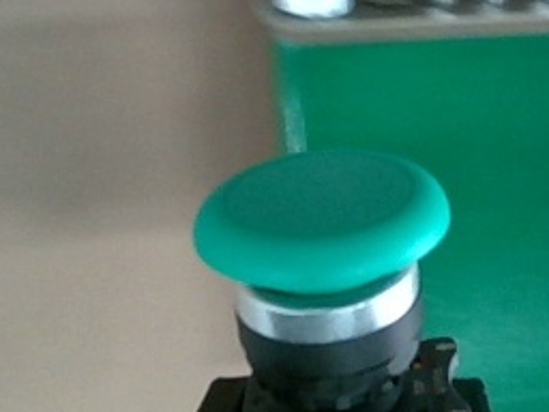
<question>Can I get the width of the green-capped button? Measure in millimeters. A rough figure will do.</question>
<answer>37mm</answer>
